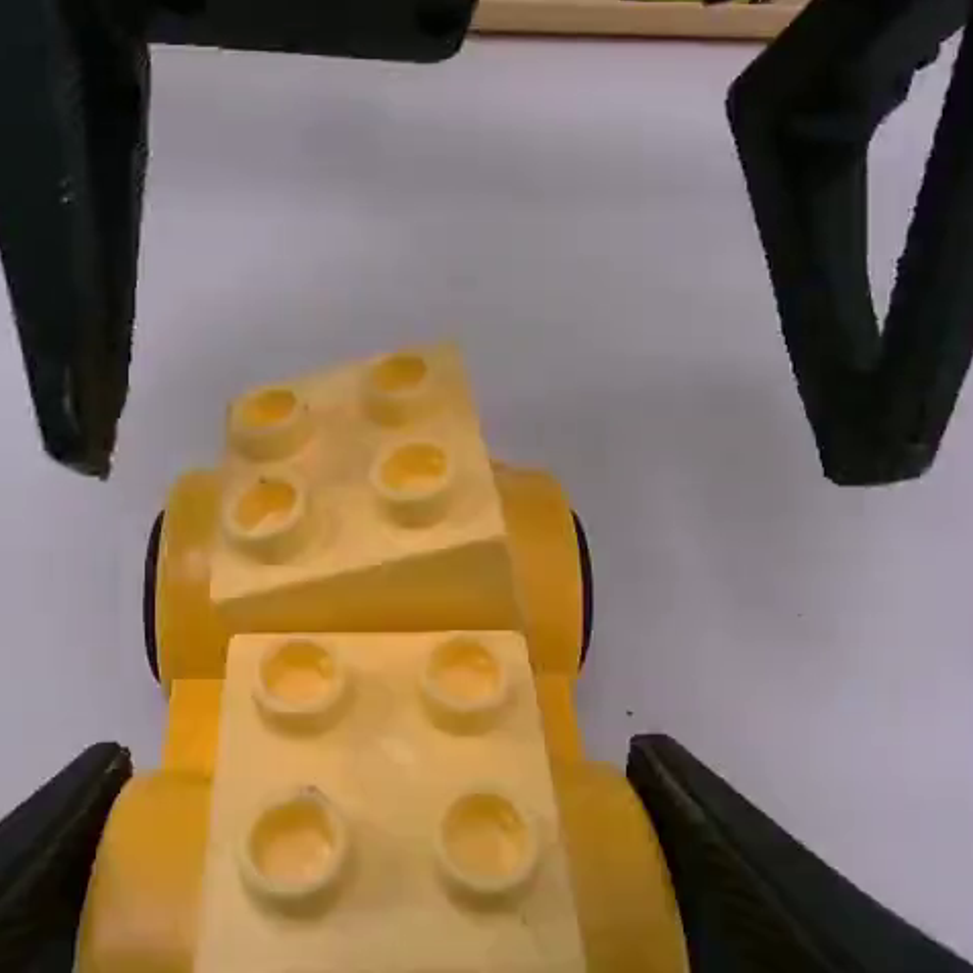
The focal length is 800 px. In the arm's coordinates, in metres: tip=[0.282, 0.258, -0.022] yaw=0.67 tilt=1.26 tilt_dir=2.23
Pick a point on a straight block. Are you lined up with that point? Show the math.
Straight block: at (382, 778)
Going straight down, the gripper lands at: (389, 786)
Error right in the picture ~ -0.001 m
Error up in the picture ~ -0.009 m
Picture right, in the arm's axes = (cos(yaw), sin(yaw)) = (cos(0.67), sin(0.67)) = (0.784, 0.621)
Picture up, in the arm's axes = (-sin(yaw), cos(yaw)) = (-0.621, 0.784)
Move = error right * picture right + error up * picture up = -0.001 * (0.784, 0.621) + (-0.009) * (-0.621, 0.784) = (0.005, -0.008) m
Goal = tip + move = (0.282, 0.258) + (0.005, -0.008) = (0.287, 0.250) m
Length of the move = sqrt(0.005**2 + (-0.008)**2) = 0.009 m
Lined up (within 0.02 m)? 0.009 < 0.02, so yes
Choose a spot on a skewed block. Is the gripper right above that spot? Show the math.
Skewed block: at (360, 488)
Going straight down, the gripper lands at: (389, 786)
Error right in the picture ~ -0.004 m
Error up in the picture ~ 0.021 m
Picture right, in the arm's axes = (cos(yaw), sin(yaw)) = (cos(0.67), sin(0.67)) = (0.784, 0.621)
Picture up, in the arm's axes = (-sin(yaw), cos(yaw)) = (-0.621, 0.784)
Move = error right * picture right + error up * picture up = -0.004 * (0.784, 0.621) + 0.021 * (-0.621, 0.784) = (-0.016, 0.014) m
Goal = tip + move = (0.282, 0.258) + (-0.016, 0.014) = (0.266, 0.272) m
Length of the move = sqrt((-0.016)**2 + 0.014**2) = 0.021 m
Lined up (within 0.02 m)? 0.021 >= 0.02, so no
